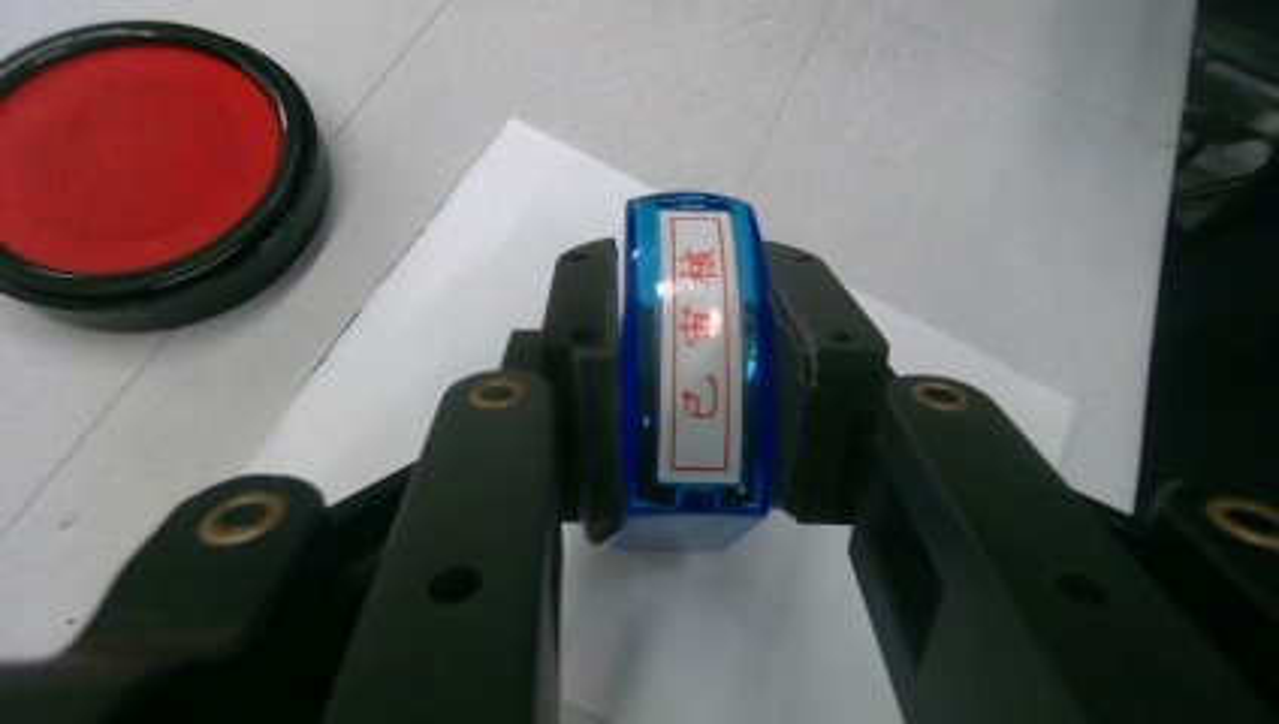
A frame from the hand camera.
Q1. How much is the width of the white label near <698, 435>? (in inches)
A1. 0.4in

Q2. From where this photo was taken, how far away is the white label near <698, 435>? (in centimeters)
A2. 9.5cm

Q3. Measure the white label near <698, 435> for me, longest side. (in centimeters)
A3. 4.2cm

